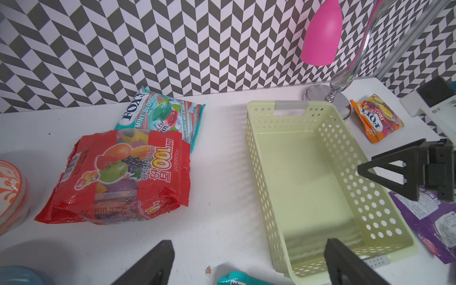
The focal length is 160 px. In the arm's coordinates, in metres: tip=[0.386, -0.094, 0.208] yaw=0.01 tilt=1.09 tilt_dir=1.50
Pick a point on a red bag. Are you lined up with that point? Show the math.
Red bag: at (118, 177)
Going straight down, the gripper lands at: (220, 260)
Offset right in the picture ≈ -0.164 m
Offset up in the picture ≈ 0.093 m
Picture right, in the arm's axes = (cos(yaw), sin(yaw)) = (cos(0.01), sin(0.01)) = (1.000, 0.010)
Picture up, in the arm's axes = (-sin(yaw), cos(yaw)) = (-0.010, 1.000)
Move = offset right · picture right + offset up · picture up = -0.164 · (1.000, 0.010) + 0.093 · (-0.010, 1.000) = (-0.165, 0.091) m
Goal = tip + move = (0.386, -0.094) + (-0.165, 0.091) = (0.221, -0.003) m
Distance to move = √((-0.165)² + 0.091²) = 0.188 m
Lined up (within 0.02 m)? 0.188 ≥ 0.02, so no
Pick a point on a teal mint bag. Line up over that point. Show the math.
Teal mint bag: at (160, 113)
Going straight down, the gripper lands at: (220, 260)
Offset right in the picture ≈ -0.155 m
Offset up in the picture ≈ 0.260 m
Picture right, in the arm's axes = (cos(yaw), sin(yaw)) = (cos(0.01), sin(0.01)) = (1.000, 0.010)
Picture up, in the arm's axes = (-sin(yaw), cos(yaw)) = (-0.010, 1.000)
Move = offset right · picture right + offset up · picture up = -0.155 · (1.000, 0.010) + 0.260 · (-0.010, 1.000) = (-0.158, 0.258) m
Goal = tip + move = (0.386, -0.094) + (-0.158, 0.258) = (0.228, 0.164) m
Distance to move = √((-0.158)² + 0.258²) = 0.303 m
Already lined up (within 0.02 m)? 0.303 ≥ 0.02, so no
